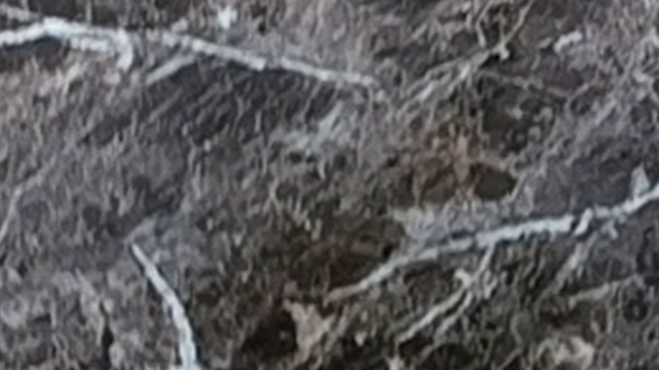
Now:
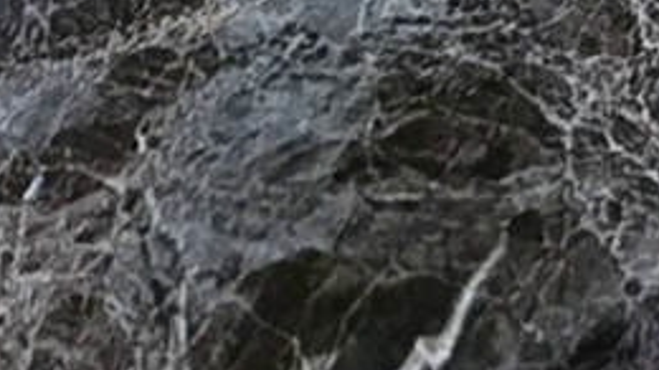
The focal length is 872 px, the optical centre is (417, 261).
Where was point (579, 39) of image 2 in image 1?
out of view
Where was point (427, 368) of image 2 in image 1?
out of view
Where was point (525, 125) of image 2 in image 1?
out of view
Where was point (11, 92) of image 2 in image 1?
out of view
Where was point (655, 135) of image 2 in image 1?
out of view
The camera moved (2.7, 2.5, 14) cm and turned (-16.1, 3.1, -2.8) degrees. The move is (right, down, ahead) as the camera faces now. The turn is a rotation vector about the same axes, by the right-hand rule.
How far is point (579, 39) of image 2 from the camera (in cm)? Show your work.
In image 1: out of view, so can't triangulate
Depth: about 14.4 cm
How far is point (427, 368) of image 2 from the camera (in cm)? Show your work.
In image 1: out of view, so can't triangulate
Depth: about 12.9 cm
